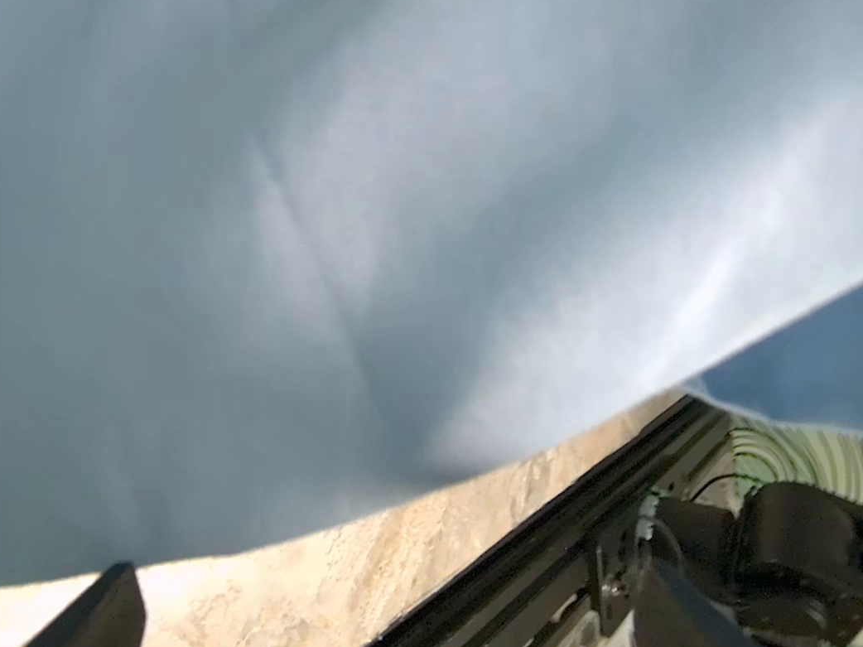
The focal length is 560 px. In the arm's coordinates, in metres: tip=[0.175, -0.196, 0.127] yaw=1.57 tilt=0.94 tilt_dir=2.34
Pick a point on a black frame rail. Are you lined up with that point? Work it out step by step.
Black frame rail: at (508, 576)
Where the gripper would land if it went straight down: (113, 476)
Gap right in the picture: about 0.233 m
Gap up in the picture: about -0.089 m
Picture right, in the arm's axes = (cos(yaw), sin(yaw)) = (cos(1.57), sin(1.57)) = (0.001, 1.000)
Picture up, in the arm's axes = (-sin(yaw), cos(yaw)) = (-1.000, 0.001)
Move = gap right * picture right + gap up * picture up = 0.233 * (0.001, 1.000) + (-0.089) * (-1.000, 0.001) = (0.089, 0.233) m
New position = tip + move = (0.175, -0.196) + (0.089, 0.233) = (0.264, 0.037) m
Length of the move = sqrt(0.089^2 + 0.233^2) = 0.249 m
Lined up (within 0.02 m)? 0.249 >= 0.02, so no
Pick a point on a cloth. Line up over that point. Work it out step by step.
Cloth: at (379, 145)
Where the gripper would land if it went straight down: (113, 476)
Gap right in the picture: about -0.006 m (as if seen from straight overhead; perspective puts the point's pixel right of the landing spot)
Gap up in the picture: about 0.070 m
Picture right, in the arm's axes = (cos(yaw), sin(yaw)) = (cos(1.57), sin(1.57)) = (0.001, 1.000)
Picture up, in the arm's axes = (-sin(yaw), cos(yaw)) = (-1.000, 0.001)
Move = gap right * picture right + gap up * picture up = -0.006 * (0.001, 1.000) + 0.070 * (-1.000, 0.001) = (-0.070, -0.006) m
New position = tip + move = (0.175, -0.196) + (-0.070, -0.006) = (0.105, -0.202) m
Length of the move = sqrt((-0.070)^2 + (-0.006)^2) = 0.070 m
Lined up already (within 0.02 m)? 0.070 >= 0.02, so no
